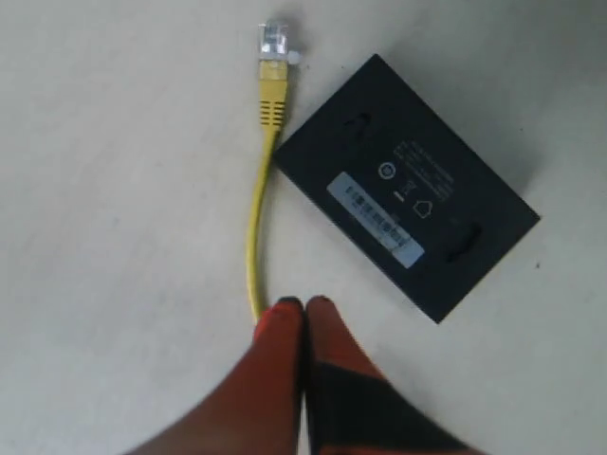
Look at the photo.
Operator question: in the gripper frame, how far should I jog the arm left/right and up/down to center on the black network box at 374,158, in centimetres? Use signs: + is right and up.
(2.4, 3.0)

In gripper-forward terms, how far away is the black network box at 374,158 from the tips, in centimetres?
5.9

